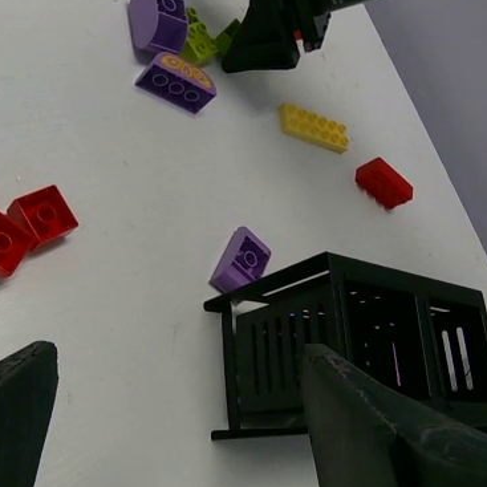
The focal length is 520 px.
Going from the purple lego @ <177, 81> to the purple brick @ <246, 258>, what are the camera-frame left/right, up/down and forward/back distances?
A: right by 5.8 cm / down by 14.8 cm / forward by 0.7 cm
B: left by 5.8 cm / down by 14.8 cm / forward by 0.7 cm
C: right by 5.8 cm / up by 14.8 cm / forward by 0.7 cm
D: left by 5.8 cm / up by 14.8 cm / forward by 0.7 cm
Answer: A
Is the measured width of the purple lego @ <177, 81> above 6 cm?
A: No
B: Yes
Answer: A
